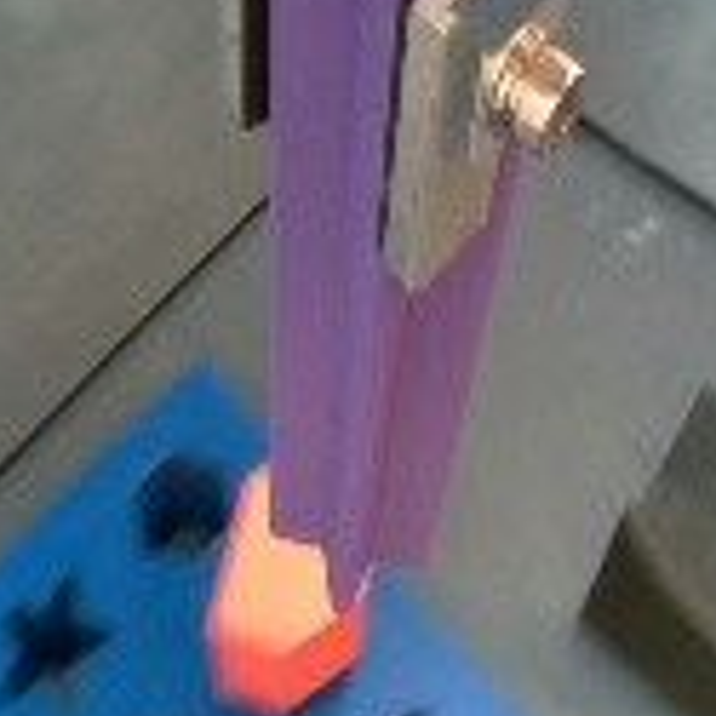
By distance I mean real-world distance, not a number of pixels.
What distance is there between pixel (x=695, y=237) and pixel (x=443, y=323)?
around 412 millimeters
What is the depth value of pixel (x=283, y=392)?
around 201 millimeters
Determine whether pixel (x=426, y=403) is located at a distance greater than 300 millimeters from the camera. Reply YES or NO.
NO
Say which is more distant from the camera: pixel (x=695, y=237) or pixel (x=180, y=707).
pixel (x=695, y=237)
Quick one: depth of pixel (x=443, y=323)?
around 183 millimeters
Estimate the distance from the camera to pixel (x=2, y=317).
around 441 millimeters
Say whether pixel (x=552, y=655) is located less than 800 millimeters from the camera that shot this. Reply YES or NO.
YES
